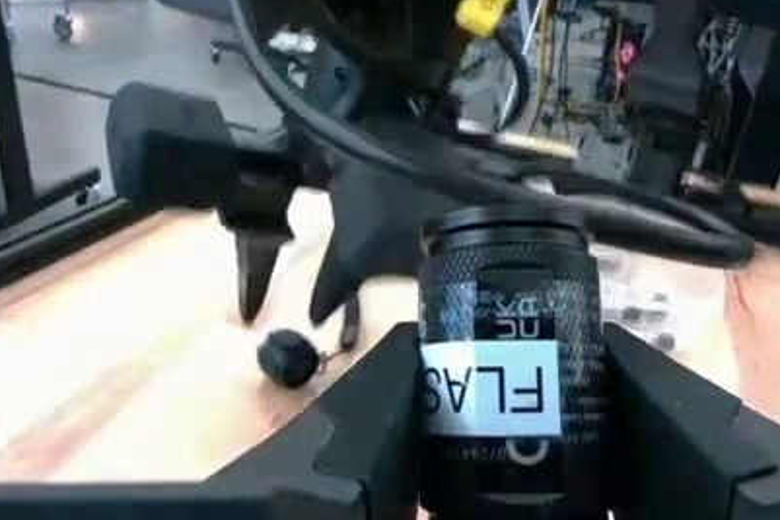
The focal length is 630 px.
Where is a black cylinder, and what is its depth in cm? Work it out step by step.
Location: (514, 388)
Endpoints: (423, 396), (606, 394)
Size in pixels = √((606 - 423)² + (396 - 394)²) = 183 px
Real size ≈ 2.5 cm
Depth = focal length × real size / size in pixels = 630 × 2.5 / 183 = 8.6 cm
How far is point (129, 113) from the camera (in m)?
0.225
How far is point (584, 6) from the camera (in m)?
1.010
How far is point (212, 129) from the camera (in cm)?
24.1
